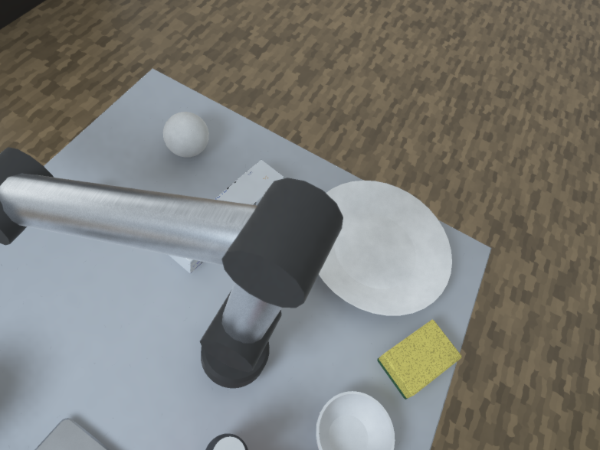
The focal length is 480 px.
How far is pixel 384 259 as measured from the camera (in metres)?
0.705

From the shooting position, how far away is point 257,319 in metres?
0.406

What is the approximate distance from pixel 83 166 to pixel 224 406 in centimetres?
39.3

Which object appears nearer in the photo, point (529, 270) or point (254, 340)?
point (254, 340)

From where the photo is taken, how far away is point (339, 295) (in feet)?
2.094

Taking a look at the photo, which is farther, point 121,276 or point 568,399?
point 568,399

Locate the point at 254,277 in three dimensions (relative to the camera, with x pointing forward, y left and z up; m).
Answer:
(0.317, 0.031, -0.035)

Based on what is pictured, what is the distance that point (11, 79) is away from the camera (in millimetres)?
1767

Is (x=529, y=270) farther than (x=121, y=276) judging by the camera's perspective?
Yes

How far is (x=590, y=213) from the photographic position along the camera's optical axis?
6.615ft

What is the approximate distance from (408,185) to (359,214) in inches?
47.62

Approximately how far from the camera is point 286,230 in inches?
11.95

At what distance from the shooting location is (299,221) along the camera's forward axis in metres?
0.309

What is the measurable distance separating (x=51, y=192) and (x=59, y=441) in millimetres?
281

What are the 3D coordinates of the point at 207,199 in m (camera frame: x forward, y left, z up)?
(0.351, 0.068, 0.019)

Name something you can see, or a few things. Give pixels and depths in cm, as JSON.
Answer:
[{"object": "bowl", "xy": [354, 425], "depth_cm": 57.7}, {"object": "ball", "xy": [185, 134], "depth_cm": 68.0}, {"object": "plate", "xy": [386, 250], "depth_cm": 71.4}, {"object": "sponge", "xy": [419, 359], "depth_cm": 61.3}]

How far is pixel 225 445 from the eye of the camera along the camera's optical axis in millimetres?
441

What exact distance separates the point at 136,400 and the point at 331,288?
27.3 cm
